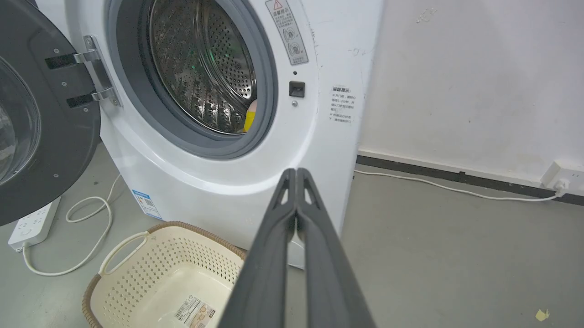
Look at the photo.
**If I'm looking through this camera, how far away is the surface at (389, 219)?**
28.7 in.

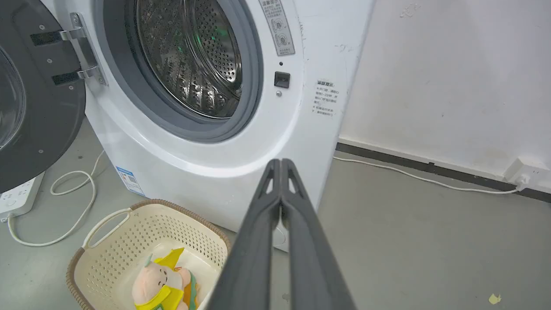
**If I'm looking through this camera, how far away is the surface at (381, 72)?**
28.2 in.

